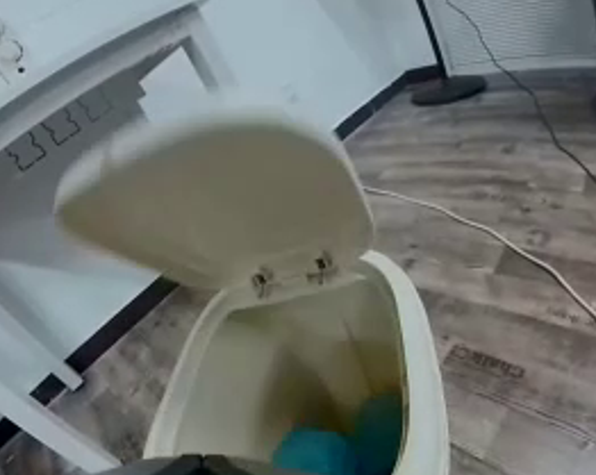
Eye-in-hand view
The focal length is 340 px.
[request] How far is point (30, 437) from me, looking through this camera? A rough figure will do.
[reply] About 33 in.
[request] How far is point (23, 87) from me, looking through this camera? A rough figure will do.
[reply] About 16 in.
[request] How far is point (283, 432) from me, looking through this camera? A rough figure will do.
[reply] About 17 in.
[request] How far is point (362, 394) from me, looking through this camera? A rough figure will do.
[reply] About 18 in.
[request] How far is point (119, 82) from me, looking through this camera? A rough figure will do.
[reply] About 29 in.
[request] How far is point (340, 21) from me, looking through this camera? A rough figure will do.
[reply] About 69 in.
